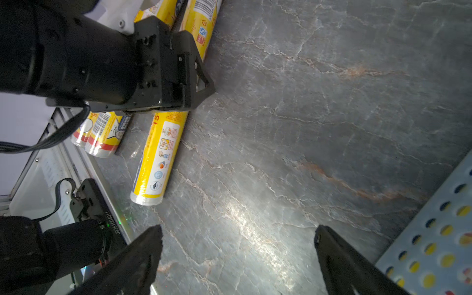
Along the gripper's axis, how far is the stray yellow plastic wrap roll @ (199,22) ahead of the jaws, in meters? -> 0.188
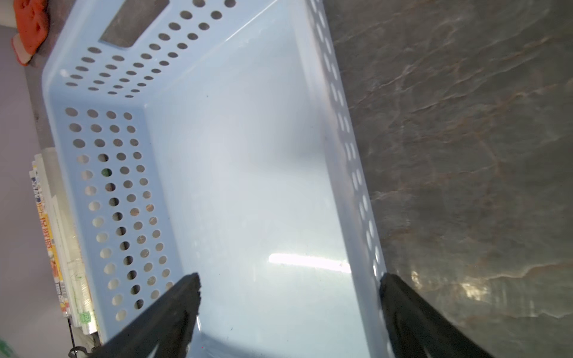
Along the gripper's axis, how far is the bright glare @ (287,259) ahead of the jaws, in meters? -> 0.060
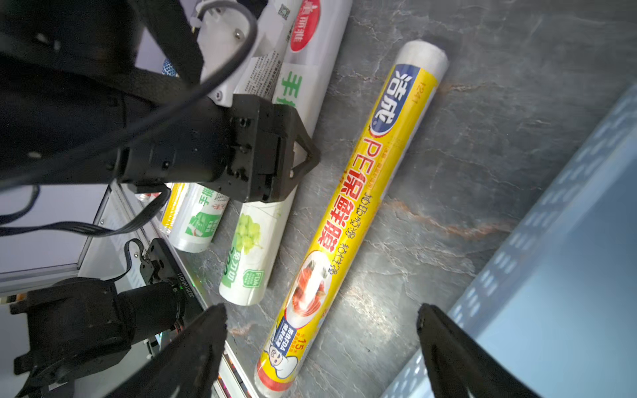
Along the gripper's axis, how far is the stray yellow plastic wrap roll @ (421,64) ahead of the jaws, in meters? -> 0.123
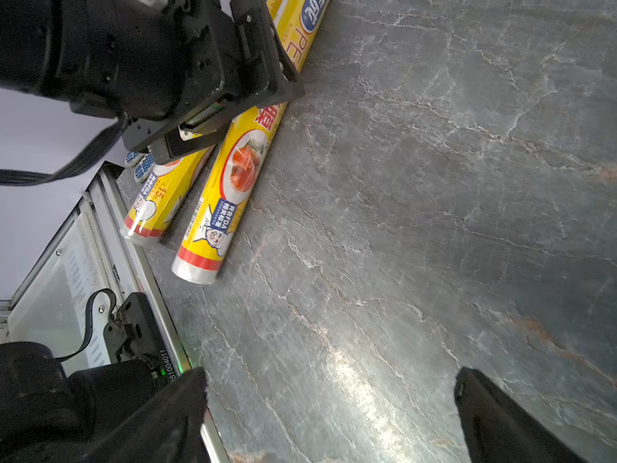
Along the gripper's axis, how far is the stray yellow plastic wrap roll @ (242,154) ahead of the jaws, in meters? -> 0.193
